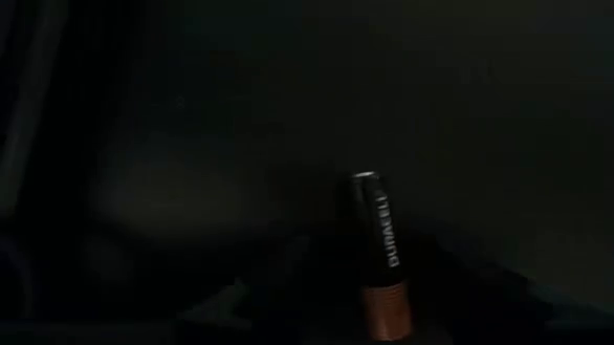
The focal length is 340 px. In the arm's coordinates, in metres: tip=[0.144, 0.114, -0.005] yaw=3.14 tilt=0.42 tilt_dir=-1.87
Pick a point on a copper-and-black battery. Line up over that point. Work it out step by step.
Copper-and-black battery: pixel (381, 261)
Spot straight below the gripper: (368, 251)
Gap right in the image: about 0.004 m
Gap up in the image: about -0.004 m
Image right, in the arm's axes = (cos(yaw), sin(yaw)) = (cos(3.14), sin(3.14)) = (-1.000, 0.002)
Image up, in the arm's axes = (-sin(yaw), cos(yaw)) = (-0.002, -1.000)
Move = gap right * image right + gap up * image up = 0.004 * (-1.000, 0.002) + (-0.004) * (-0.002, -1.000) = (-0.004, 0.004) m
Goal = tip + move = (0.144, 0.114) + (-0.004, 0.004) = (0.140, 0.118) m
Length of the move = sqrt((-0.004)^2 + 0.004^2) = 0.006 m
Lined up before moving (within 0.02 m)? 0.006 < 0.02, so yes
